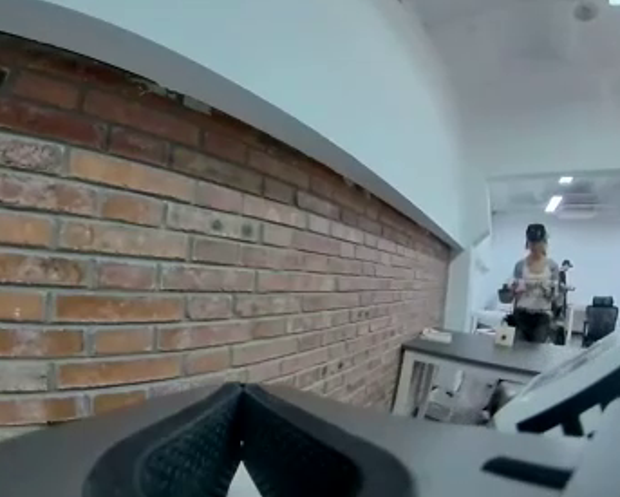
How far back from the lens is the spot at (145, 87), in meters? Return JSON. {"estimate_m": 0.409}
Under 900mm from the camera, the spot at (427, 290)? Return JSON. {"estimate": false}
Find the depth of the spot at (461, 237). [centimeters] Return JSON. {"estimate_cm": 230.0}
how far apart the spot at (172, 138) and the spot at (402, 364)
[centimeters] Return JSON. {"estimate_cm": 161.5}
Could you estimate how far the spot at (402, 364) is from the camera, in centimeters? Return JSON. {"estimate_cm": 154.5}
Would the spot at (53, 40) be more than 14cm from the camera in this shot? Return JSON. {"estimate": true}
